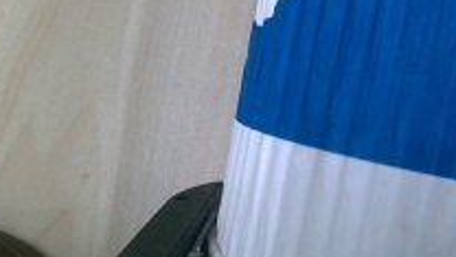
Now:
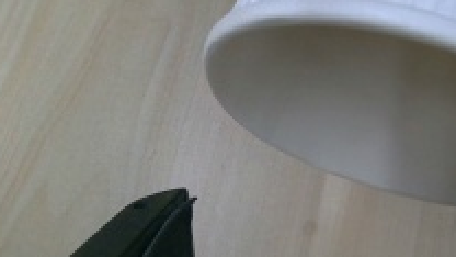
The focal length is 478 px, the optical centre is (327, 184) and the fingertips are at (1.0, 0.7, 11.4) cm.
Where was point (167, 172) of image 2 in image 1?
[157, 105]
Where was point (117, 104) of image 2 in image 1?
[98, 30]
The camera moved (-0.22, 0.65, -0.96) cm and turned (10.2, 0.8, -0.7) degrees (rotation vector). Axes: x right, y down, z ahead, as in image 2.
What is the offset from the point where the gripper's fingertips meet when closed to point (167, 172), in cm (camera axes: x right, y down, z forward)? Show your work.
In image 1: (157, 105)
Lens distortion: small
Corrected for the turn = (157, 105) rotated by (-10.2, -0.8, 0.7) degrees = (152, 189)
Shift in y = 189 − 172 = 17 px
Pixels from centre = 189 − 184 = 5 px
Depth = (focal length × move down − pixels from centre × move ahead) / shift = (478 × 0.65 − 5 × (-0.96)) / 17 = (310.7 − (-4.8)) / 17 = 315.5 / 17 = 18.6 cm
Right of the camera = (x − centre x) × depth / focal length = (167 − 327) × 18.6 / 478 = -6.2 cm
Down from the camera = (y − centre y) × depth / focal length = (172 − 184) × 18.6 / 478 = -0.5 cm
Offset = (right, down, depth) − fingertips = (-6.2, -0.5, 18.6) − (1.0, 0.7, 11.4) = (-7.2, -1.2, 7.2) cm
If I closed now, would that point be between the fingertips? no
